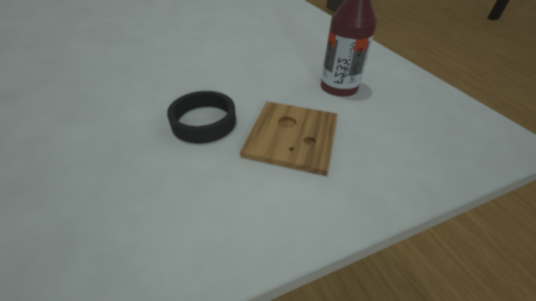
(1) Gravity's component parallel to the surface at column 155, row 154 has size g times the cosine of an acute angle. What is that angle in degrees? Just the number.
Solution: 90
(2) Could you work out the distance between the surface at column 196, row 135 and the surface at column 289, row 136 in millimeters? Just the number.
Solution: 120
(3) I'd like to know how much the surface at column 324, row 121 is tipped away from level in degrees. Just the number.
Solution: 0
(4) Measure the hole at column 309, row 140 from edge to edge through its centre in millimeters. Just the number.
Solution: 15
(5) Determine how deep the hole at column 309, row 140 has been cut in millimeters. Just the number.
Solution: 6
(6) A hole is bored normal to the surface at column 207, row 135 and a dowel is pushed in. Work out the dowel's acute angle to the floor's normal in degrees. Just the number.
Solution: 90
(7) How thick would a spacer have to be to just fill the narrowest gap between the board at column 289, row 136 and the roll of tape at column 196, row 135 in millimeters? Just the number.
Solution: 29
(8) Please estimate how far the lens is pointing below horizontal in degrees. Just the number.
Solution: 44
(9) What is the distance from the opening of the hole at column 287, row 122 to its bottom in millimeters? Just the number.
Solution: 7
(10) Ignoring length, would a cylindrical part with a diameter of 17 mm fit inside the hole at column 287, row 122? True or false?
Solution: True.
